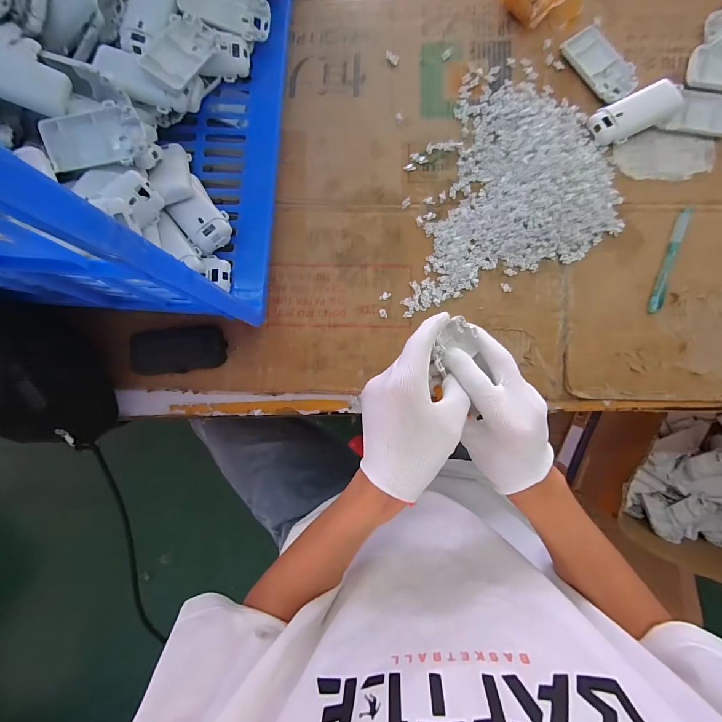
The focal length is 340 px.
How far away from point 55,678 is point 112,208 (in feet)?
5.463

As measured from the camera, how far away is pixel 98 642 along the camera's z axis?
1.246 metres

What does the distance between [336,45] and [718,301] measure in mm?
559

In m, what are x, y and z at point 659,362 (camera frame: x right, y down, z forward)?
(0.348, 0.002, 0.401)

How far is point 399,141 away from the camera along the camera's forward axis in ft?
1.394

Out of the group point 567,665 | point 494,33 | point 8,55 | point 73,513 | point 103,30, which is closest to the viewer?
point 567,665

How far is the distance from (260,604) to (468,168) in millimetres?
522

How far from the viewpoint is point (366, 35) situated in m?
0.436

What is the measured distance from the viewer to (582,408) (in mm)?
409

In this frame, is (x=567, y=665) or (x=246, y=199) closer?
(x=567, y=665)

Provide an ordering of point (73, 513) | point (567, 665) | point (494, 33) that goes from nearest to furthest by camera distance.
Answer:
point (567, 665)
point (494, 33)
point (73, 513)

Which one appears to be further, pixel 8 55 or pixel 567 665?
pixel 8 55

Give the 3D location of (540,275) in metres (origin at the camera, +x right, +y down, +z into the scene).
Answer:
(0.214, -0.102, 0.411)

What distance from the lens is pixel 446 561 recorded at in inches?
12.87

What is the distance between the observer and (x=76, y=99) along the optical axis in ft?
1.116

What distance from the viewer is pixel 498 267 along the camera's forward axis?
1.357 feet

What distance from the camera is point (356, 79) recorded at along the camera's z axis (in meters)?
0.436

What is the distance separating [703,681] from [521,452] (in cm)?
19.5

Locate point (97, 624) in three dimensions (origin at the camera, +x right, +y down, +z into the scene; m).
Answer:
(-0.981, 0.981, 1.280)

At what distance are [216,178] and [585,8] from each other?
50.5 cm

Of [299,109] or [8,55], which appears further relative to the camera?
[299,109]

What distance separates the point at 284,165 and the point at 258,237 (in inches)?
4.07

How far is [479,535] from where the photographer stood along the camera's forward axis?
1.167ft
